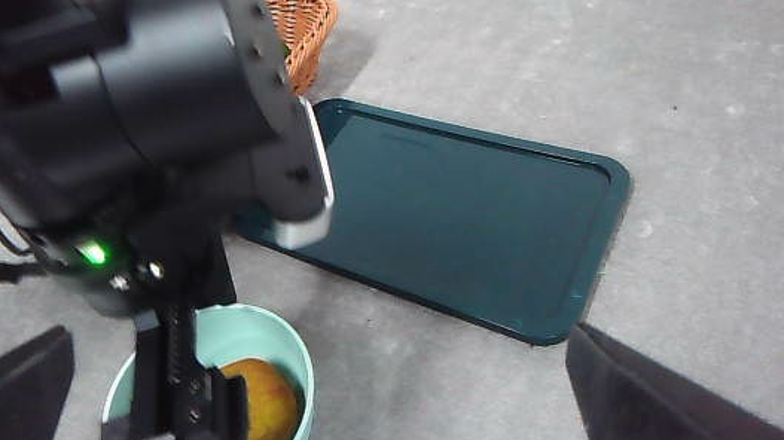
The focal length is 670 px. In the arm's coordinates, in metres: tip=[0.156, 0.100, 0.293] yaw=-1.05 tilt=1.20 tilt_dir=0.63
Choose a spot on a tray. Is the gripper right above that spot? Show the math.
Tray: pixel (457, 210)
Spot straight below the gripper: below the image
Gap right in the image ≈ 0.038 m
Gap up in the image ≈ 0.273 m
Image right, in the arm's axes = (cos(yaw), sin(yaw)) = (cos(-1.05), sin(-1.05)) = (0.498, -0.867)
Image up, in the arm's axes = (-sin(yaw), cos(yaw)) = (0.867, 0.498)
Move = gap right · image right + gap up · image up = 0.038 · (0.498, -0.867) + 0.273 · (0.867, 0.498) = (0.256, 0.103) m
New position = tip + move = (0.156, 0.100) + (0.256, 0.103) = (0.412, 0.203) m
Distance to move = √(0.256² + 0.103²) = 0.276 m
Lined up (within 0.02 m)? 0.276 ≥ 0.02, so no
